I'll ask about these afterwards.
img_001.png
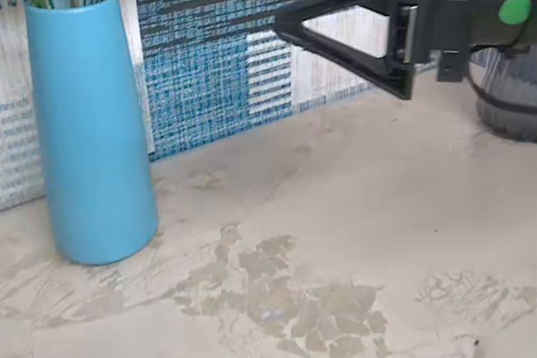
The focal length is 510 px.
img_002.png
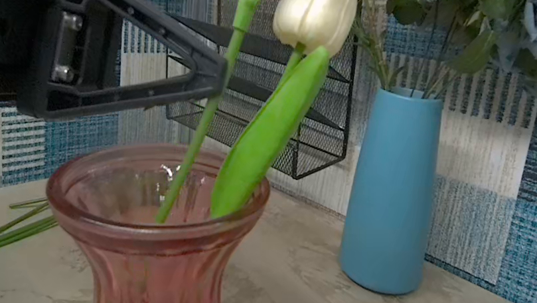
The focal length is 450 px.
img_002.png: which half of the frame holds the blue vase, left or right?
right
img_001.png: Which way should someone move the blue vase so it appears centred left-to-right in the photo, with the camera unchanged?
right
